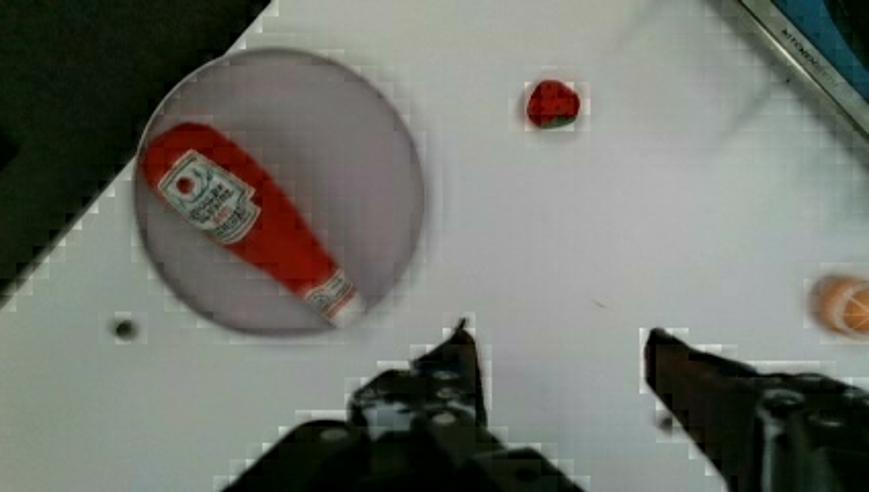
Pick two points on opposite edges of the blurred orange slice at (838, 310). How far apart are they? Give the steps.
Physical size ~ 5.3 cm
Endpoints: (838, 273), (838, 333)
Apparent size = 333 - 273 = 60 px
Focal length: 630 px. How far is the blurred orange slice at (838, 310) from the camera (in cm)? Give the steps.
Distance = focal length * physical size / apparent size = 630 * 5.3 / 60 = 55.6 cm
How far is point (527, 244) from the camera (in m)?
0.558
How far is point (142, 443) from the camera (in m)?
0.547
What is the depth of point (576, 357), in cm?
55.8
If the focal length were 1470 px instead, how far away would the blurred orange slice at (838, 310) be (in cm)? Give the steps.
Distance = focal length * physical size / apparent size = 1470 * 5.3 / 60 = 129.8 cm
